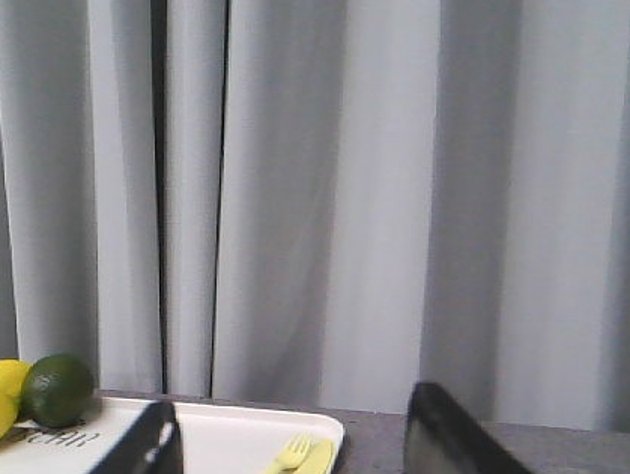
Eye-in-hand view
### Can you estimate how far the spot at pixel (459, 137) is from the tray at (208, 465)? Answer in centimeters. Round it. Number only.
38

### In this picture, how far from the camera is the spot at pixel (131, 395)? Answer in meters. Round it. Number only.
0.79

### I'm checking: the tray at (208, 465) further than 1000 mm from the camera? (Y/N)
N

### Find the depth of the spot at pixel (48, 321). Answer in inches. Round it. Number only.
33

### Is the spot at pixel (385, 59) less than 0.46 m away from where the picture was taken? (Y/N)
N

